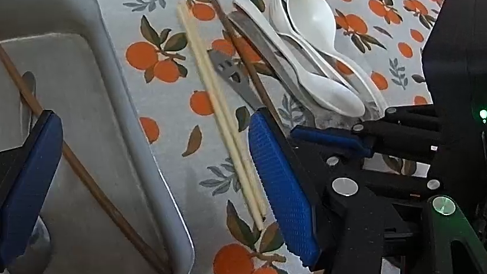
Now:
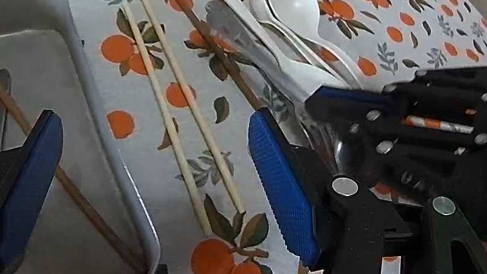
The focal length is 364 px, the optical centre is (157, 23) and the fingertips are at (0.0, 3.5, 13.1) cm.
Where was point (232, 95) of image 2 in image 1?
[253, 105]
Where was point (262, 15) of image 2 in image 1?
[282, 28]
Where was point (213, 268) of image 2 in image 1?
[234, 272]
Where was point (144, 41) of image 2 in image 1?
[168, 48]
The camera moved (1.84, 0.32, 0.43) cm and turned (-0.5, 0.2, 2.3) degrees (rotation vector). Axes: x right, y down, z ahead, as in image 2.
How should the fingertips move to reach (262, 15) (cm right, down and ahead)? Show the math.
Same point in image 1: (282, 28)
Lens distortion: too large to triangulate
Depth by eye ≈ 29.9 cm
Right of the camera ≈ 9.0 cm
Down from the camera ≈ -0.7 cm
Offset = (right, down, depth) − fingertips = (9.0, -0.7, 29.9) − (0.0, 3.5, 13.1) = (9.0, -4.2, 16.8) cm
Between the fingers? no
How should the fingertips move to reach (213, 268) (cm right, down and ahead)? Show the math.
Same point in image 1: (234, 272)
Lens distortion: too large to triangulate
Depth by eye ≈ 16.8 cm
Right of the camera ≈ 3.1 cm
Down from the camera ≈ 13.7 cm
Offset = (right, down, depth) − fingertips = (3.1, 13.7, 16.8) − (0.0, 3.5, 13.1) = (3.1, 10.2, 3.7) cm
Between the fingers? no
